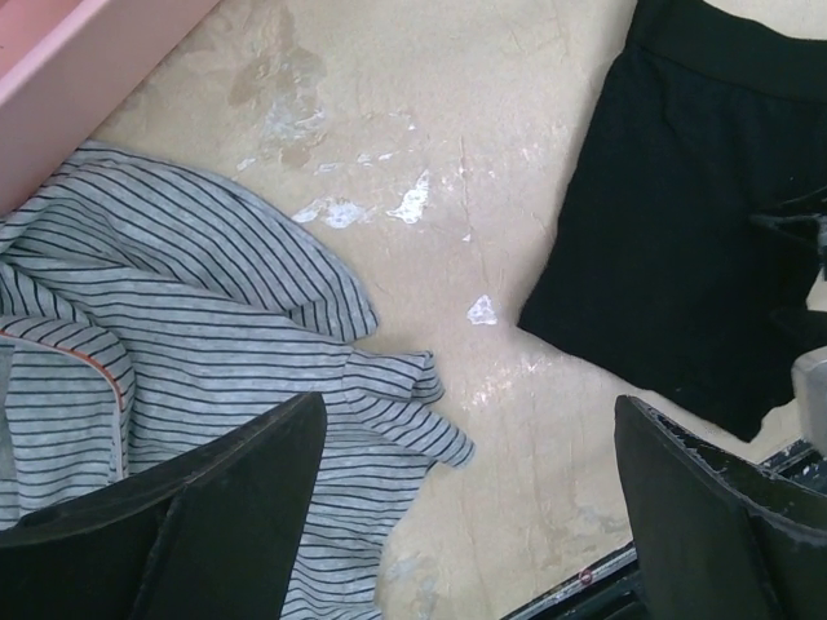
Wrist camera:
Input: Which way, left or right, should you tell someone standing behind the camera and facing the same way to turn so the cloth near (167, 310) is straight ahead?
a) left
b) right
Output: a
Input: For the pink tray near (44, 58) to come early in a sideways sweep across the picture, which side should the sweep start on, right or left?
a) right
b) left
Output: b
